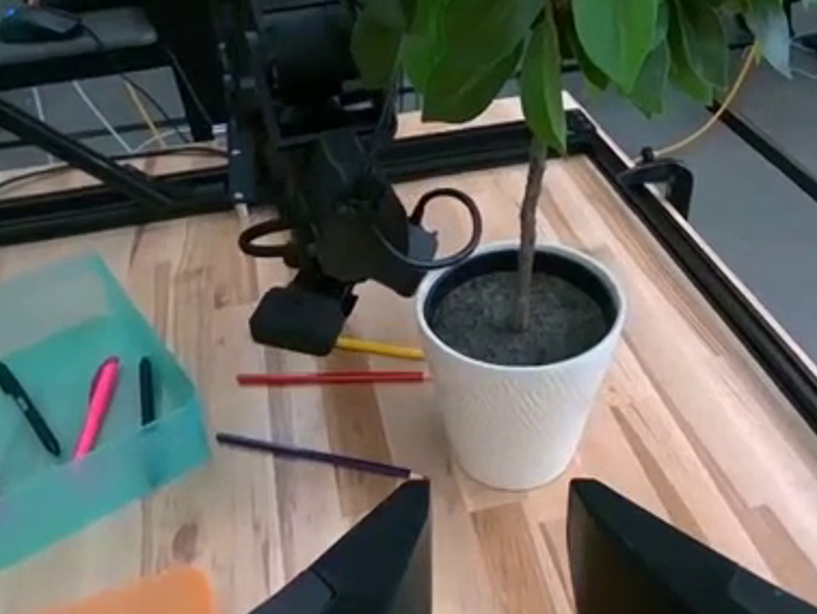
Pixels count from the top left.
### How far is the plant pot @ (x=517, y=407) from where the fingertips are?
0.320 m

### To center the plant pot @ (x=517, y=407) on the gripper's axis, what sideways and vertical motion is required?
0.036 m to the right / 0.105 m down

